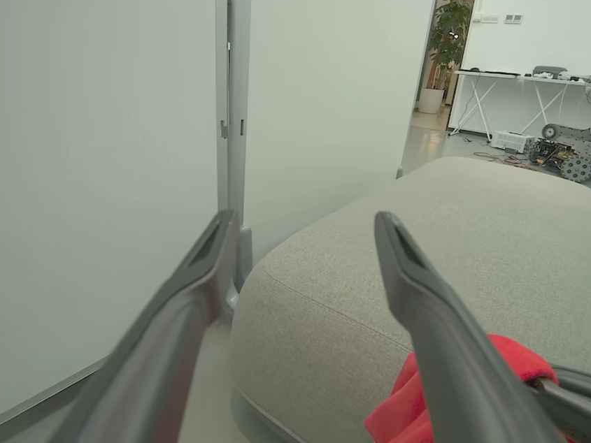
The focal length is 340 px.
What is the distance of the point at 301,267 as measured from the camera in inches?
19.86

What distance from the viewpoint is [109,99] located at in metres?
0.50

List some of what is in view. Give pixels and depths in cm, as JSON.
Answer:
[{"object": "seat", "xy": [443, 242], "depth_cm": 55.4}]

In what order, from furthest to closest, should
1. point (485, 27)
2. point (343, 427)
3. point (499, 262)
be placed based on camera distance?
point (485, 27)
point (499, 262)
point (343, 427)

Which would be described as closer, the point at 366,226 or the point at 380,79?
the point at 366,226

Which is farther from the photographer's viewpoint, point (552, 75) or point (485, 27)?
point (485, 27)

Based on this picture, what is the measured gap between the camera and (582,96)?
9.506ft

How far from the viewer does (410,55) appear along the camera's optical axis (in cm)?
125.1

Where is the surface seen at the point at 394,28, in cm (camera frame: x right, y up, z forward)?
(33.9, 65.6, 110.7)

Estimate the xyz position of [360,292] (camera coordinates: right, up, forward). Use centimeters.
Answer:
(8.6, -9.2, 45.2)

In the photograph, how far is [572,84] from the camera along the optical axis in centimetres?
292.0

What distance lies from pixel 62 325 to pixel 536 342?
26.66 inches

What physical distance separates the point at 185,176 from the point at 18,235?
0.28 meters

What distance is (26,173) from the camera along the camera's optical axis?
0.45 m

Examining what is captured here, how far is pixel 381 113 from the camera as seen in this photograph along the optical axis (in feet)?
3.98

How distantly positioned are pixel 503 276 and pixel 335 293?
0.24 metres

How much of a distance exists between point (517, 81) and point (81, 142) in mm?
4020

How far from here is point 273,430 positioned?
56.3 centimetres
